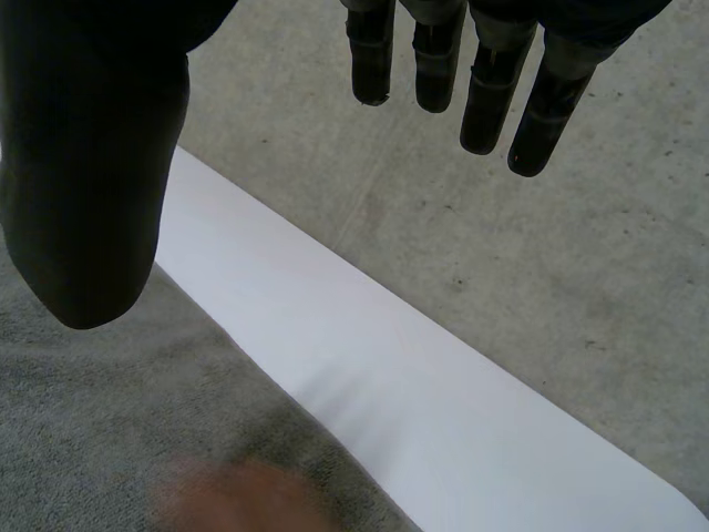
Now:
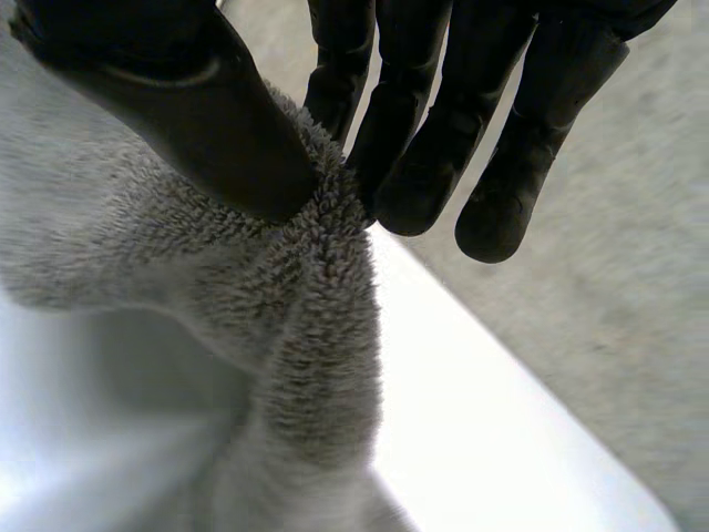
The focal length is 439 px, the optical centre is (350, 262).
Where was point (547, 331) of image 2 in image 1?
[533, 338]
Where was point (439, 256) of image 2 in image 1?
[406, 279]
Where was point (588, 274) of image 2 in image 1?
[562, 271]
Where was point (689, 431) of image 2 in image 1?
[697, 414]
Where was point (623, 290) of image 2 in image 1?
[600, 282]
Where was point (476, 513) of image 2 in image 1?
out of view
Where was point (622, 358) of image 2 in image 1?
[613, 351]
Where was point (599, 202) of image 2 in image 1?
[558, 195]
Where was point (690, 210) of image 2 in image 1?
[649, 188]
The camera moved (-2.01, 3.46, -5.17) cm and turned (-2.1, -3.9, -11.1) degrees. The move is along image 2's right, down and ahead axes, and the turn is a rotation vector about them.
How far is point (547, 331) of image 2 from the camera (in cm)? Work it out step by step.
Match in image 1: (533, 338)
Lens distortion: small
Without the rotation = (533, 338) rotated by (2.1, 3.9, 11.1) degrees = (550, 361)
Parallax in y = 361 − 331 = 30 px
Pixels from centre = 361 − 262 = 99 px
Depth = (focal length × move down − pixels from centre × move ahead) / parallax = (439 × 3.46 − 99 × (-5.17)) / 30 = (1518.94 − (-511.83)) / 30 = 2030.77 / 30 = 67.7 cm
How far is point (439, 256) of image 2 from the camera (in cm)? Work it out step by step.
Match in image 1: (406, 279)
Lens distortion: small
Without the rotation = (406, 279) rotated by (2.1, 3.9, 11.1) degrees = (434, 277)
Parallax in y = 277 − 256 = 21 px
Pixels from centre = 277 − 262 = 15 px
Depth = (focal length × move down − pixels from centre × move ahead) / parallax = (439 × 3.46 − 15 × (-5.17)) / 21 = (1518.94 − (-77.55)) / 21 = 1596.49 / 21 = 76.0 cm
